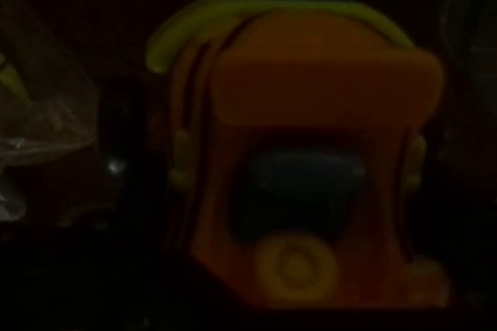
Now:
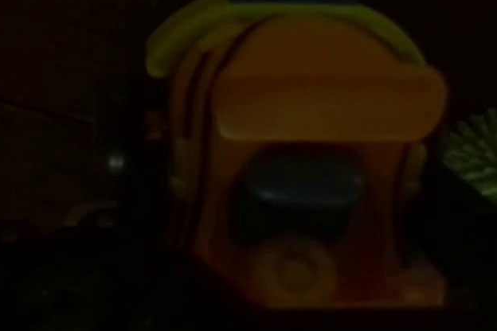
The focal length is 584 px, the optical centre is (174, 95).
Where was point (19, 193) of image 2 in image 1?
out of view
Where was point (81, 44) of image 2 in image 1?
out of view
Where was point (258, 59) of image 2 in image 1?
moved
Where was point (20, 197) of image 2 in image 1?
out of view
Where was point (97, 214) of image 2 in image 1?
on the gripper
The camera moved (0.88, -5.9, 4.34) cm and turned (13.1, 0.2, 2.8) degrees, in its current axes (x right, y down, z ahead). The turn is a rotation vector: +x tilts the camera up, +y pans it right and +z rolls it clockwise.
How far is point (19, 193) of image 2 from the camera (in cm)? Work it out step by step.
Match in image 1: out of view, so can't triangulate
Depth by eye ≈ 20.2 cm
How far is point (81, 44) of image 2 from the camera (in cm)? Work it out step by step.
Match in image 1: out of view, so can't triangulate
Depth by eye ≈ 19.3 cm
